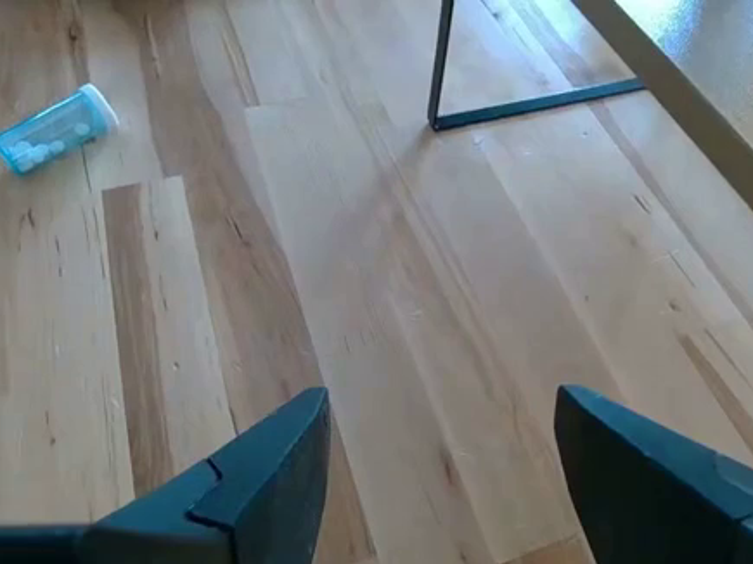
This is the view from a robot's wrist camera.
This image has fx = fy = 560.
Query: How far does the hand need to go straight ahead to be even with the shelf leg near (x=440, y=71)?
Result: Something like 263 millimetres.
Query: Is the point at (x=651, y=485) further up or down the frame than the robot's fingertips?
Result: The point at (x=651, y=485) is further down in the frame.
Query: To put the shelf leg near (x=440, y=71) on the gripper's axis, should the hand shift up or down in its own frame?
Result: You'd move up.
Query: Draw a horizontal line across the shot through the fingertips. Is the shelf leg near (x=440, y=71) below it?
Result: No.
